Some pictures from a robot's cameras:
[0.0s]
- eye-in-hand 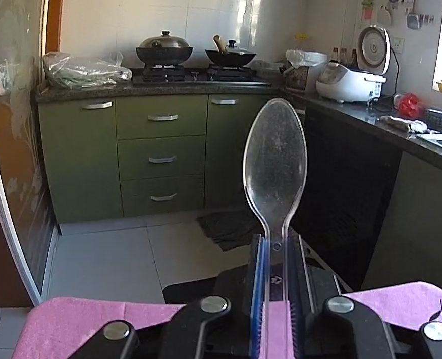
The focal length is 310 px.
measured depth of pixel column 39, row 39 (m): 1.3
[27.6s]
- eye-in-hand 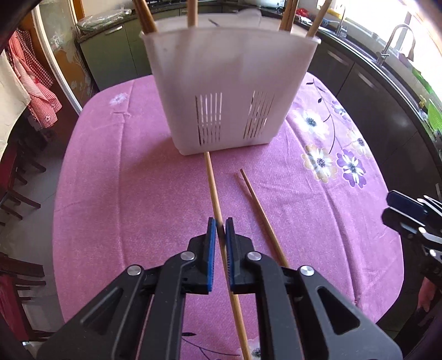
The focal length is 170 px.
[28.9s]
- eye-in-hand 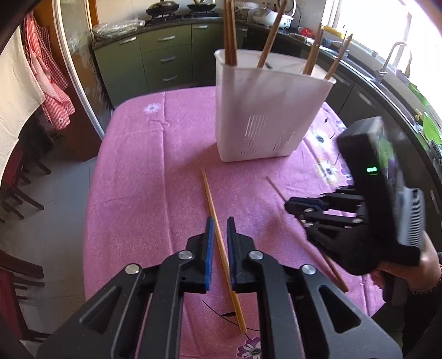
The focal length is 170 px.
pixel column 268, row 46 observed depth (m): 0.1
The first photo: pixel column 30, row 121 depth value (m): 1.3
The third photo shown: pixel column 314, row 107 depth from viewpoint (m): 0.2
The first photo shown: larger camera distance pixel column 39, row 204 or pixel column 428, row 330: pixel column 39, row 204
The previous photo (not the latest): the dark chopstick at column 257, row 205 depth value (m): 0.2
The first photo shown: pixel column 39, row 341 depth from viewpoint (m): 0.3
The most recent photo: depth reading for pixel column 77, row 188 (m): 1.0
